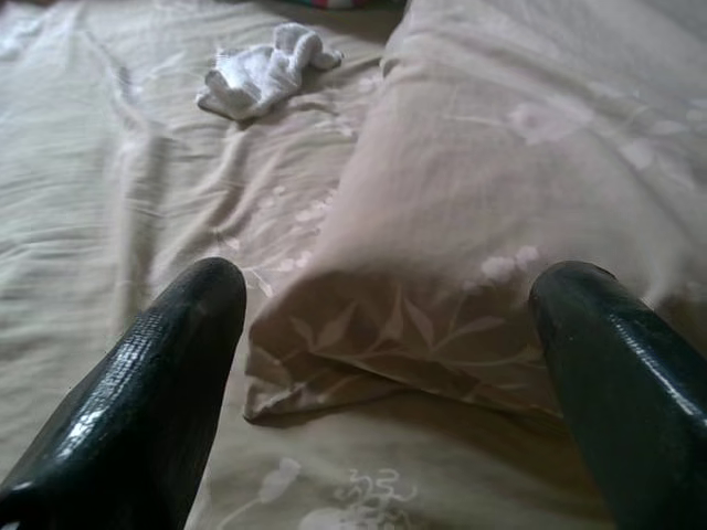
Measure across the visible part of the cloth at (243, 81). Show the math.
Physical span ≈ 18.0 cm
Edges: (205, 108), (316, 33)
Apparent span = sqrt((316 - 205)^2 + (108 - 33)^2) = 134 px
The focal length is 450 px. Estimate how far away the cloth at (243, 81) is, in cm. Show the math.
Distance from the camera = focal length * physical span / apparent span = 450 * 18.0 / 134 = 60.4 cm
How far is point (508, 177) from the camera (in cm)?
28.3
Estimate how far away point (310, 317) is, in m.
0.292
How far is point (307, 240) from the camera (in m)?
0.424
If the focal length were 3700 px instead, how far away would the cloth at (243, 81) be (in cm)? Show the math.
Distance from the camera = focal length * physical span / apparent span = 3700 * 18.0 / 134 = 497.0 cm
